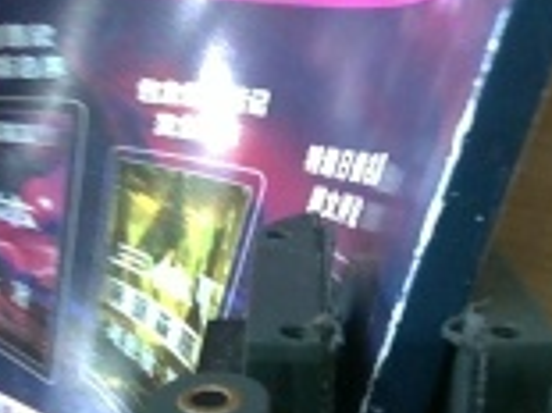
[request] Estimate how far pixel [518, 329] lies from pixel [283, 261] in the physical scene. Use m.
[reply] I'd say 0.030 metres.
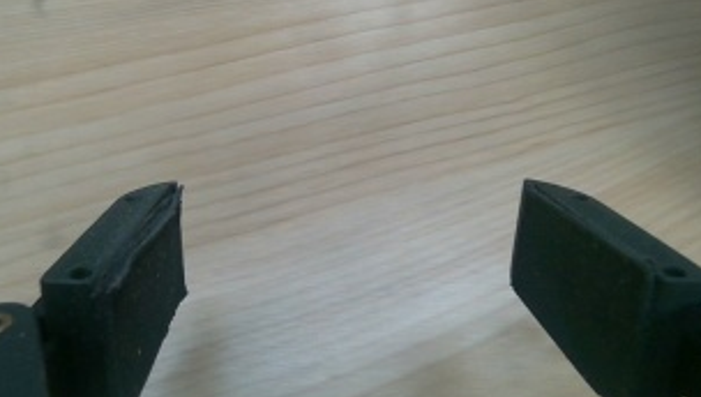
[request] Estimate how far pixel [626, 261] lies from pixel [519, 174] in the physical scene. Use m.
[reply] I'd say 0.089 metres.
